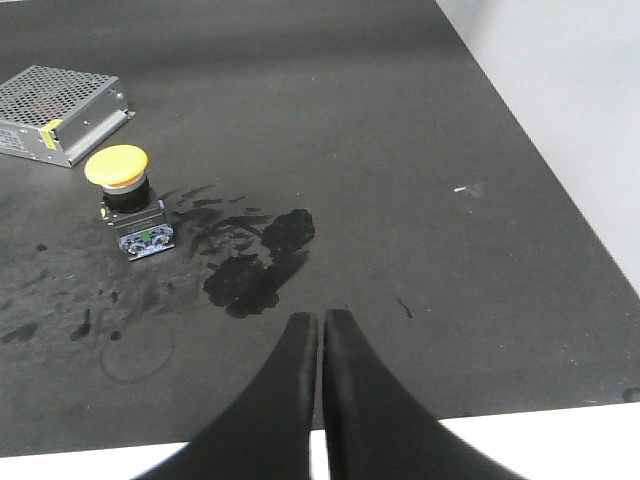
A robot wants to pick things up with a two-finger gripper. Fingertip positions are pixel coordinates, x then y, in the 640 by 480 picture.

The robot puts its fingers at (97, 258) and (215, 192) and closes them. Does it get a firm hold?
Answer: No

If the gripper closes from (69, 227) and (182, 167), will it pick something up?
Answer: Yes

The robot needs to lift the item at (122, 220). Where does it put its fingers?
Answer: [[83, 212], [172, 181]]

